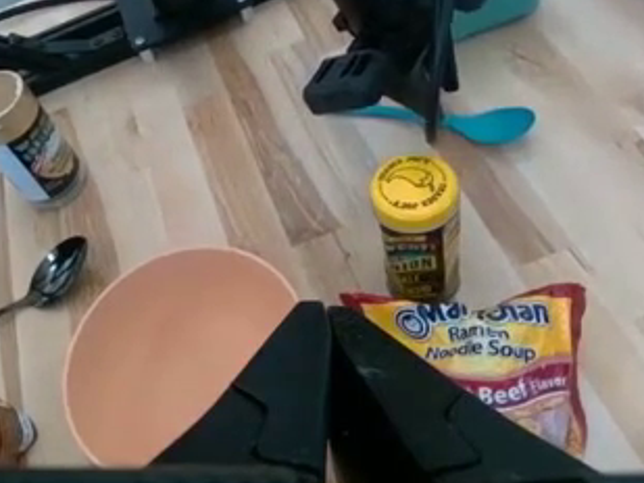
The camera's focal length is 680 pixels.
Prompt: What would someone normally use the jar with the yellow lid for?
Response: Seasoning food

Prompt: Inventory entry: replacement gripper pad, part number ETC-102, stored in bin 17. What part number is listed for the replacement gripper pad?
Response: The part number listed is ETC-102.

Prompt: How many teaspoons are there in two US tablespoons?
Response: There are six teaspoons in two US tablespoons.

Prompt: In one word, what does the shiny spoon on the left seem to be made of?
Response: Metal

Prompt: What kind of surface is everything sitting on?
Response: The things are on a light wooden surface with some darker brown strips.

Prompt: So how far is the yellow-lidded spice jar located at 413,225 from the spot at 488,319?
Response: 6.6 cm.

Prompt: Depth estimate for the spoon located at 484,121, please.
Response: 53.4 cm.

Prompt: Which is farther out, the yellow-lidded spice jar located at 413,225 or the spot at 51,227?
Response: The spot at 51,227.

